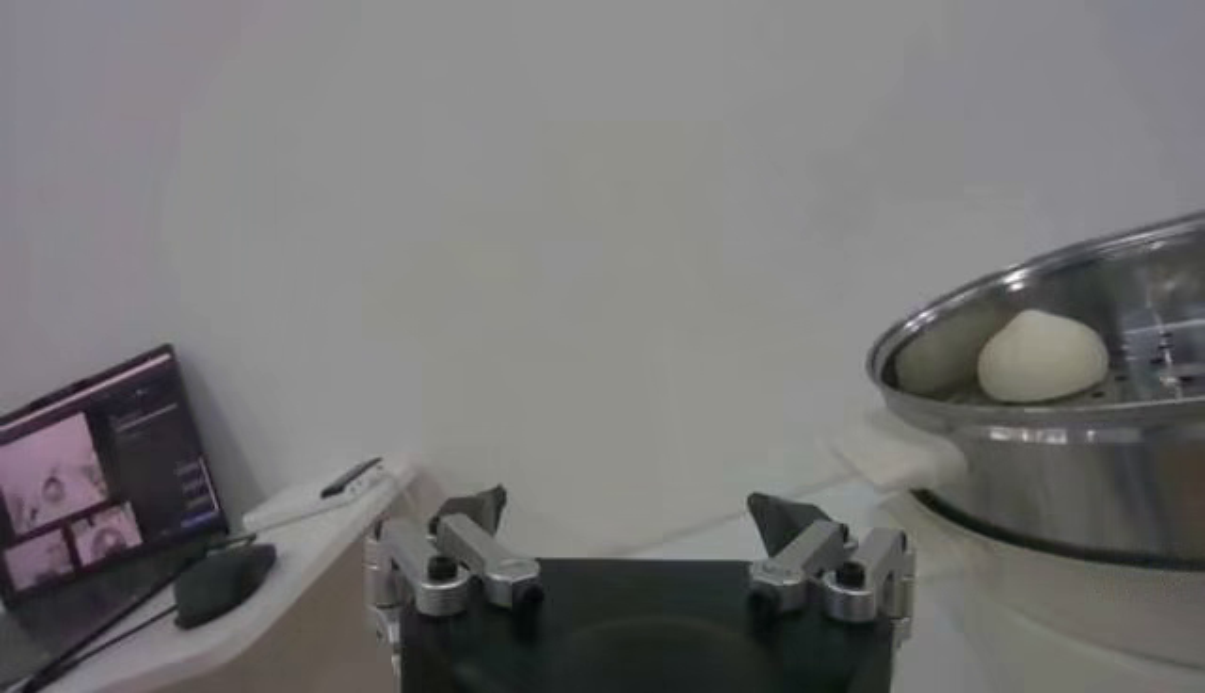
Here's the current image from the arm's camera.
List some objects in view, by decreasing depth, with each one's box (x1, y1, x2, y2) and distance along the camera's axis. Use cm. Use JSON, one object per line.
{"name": "black laptop", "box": [0, 346, 228, 689], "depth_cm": 79.9}
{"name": "white power strip", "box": [243, 461, 416, 533], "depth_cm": 72.4}
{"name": "black computer mouse", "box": [173, 544, 277, 629], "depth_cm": 51.1}
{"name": "white steamed bun", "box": [977, 309, 1109, 403], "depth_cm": 41.8}
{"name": "metal steamer pot", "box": [868, 213, 1205, 571], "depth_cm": 25.1}

